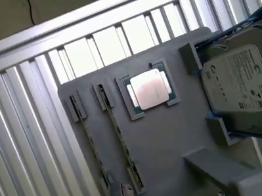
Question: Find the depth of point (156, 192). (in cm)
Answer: 33.0

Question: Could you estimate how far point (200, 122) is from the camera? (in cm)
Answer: 34.0

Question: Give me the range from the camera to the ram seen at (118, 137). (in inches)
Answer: 12.9

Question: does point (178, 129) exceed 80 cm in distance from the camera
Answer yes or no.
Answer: No.

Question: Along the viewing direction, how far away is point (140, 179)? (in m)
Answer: 0.311

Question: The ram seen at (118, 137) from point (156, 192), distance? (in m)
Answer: 0.087

